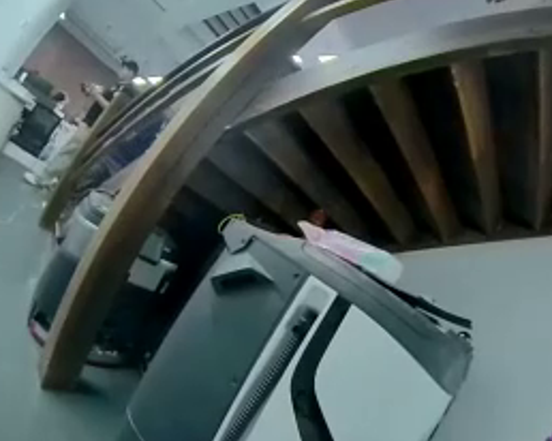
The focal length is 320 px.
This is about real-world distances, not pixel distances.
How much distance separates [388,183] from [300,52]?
750 mm

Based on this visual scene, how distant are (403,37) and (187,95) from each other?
128.2cm

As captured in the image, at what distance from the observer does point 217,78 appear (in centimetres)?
134.9

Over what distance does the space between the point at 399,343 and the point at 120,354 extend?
171.1 cm

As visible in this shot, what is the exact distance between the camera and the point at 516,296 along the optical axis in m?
1.370

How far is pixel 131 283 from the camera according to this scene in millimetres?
1720

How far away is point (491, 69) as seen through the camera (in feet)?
3.108

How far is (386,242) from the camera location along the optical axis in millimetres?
2052

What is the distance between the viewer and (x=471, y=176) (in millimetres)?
1310

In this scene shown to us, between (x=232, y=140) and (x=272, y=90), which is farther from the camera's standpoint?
(x=232, y=140)

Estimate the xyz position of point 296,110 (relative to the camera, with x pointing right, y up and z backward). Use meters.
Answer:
(0.059, 0.405, -1.242)

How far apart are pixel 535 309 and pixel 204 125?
5.939ft

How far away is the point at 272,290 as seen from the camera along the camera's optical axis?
2.280ft

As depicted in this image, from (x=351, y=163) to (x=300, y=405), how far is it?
1.132 metres

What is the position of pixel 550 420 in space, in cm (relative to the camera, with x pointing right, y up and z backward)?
(127.7, -96.7, -96.3)

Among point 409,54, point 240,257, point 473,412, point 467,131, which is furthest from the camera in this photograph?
point 473,412

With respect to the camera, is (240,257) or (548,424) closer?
(240,257)

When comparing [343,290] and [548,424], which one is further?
[548,424]

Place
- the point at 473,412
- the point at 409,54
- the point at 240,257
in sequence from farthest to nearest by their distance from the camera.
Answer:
the point at 473,412
the point at 409,54
the point at 240,257

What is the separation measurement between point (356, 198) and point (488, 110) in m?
0.886

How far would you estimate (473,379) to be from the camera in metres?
1.309

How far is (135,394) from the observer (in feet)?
2.617

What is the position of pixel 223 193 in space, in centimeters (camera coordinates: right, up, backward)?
(-27.0, 13.9, -181.3)
